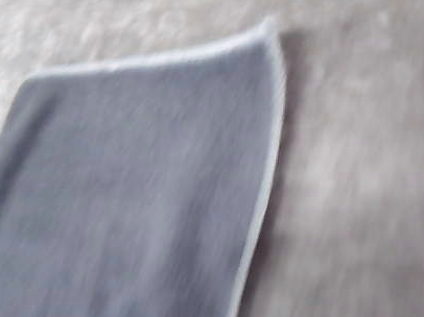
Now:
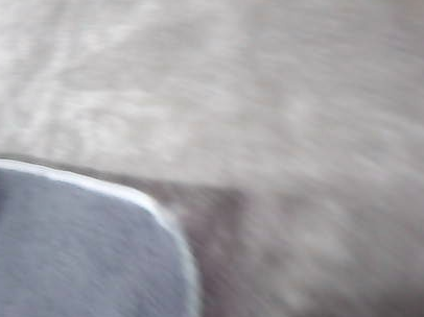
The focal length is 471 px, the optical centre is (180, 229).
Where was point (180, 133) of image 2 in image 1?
[243, 7]
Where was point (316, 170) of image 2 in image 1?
[368, 0]
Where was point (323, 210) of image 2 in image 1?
[375, 23]
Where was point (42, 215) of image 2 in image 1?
[100, 105]
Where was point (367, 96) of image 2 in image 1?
out of view
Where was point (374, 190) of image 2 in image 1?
[413, 0]
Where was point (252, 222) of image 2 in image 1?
[316, 48]
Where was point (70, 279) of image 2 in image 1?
[138, 143]
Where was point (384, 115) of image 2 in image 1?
out of view
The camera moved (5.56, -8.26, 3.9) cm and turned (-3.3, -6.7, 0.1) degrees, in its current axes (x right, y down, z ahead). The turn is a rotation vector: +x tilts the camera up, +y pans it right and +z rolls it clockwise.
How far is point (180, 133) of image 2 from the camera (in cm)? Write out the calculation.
In image 1: (243, 7)
Lens distortion: small
With the camera's turn undone = (243, 7) rotated by (3.3, 6.7, -0.1) degrees = (303, -33)
Disparity in y = -33 - 133 = -166 px
Pixels from centre = -33 - 229 = -262 px
Depth = (focal length * move down - pixels from centre * move ahead) / disparity = (471 * (-8.26) - (-262) * 3.9) / (-166) = (-3890.46 - (-1021.8)) / (-166) = -2868.66 / (-166) = 17.3 cm
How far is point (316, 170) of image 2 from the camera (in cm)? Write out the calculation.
In image 1: (368, 0)
Lens distortion: small
With the camera's turn undone = (368, 0) rotated by (3.3, 6.7, -0.1) degrees = (442, -50)
Disparity in y = -50 - 170 = -220 px
Pixels from centre = -50 - 229 = -279 px
Depth = (focal length * move down - pixels from centre * move ahead) / disparity = (471 * (-8.26) - (-279) * 3.9) / (-220) = (-3890.46 - (-1088.1)) / (-220) = -2802.36 / (-220) = 12.7 cm
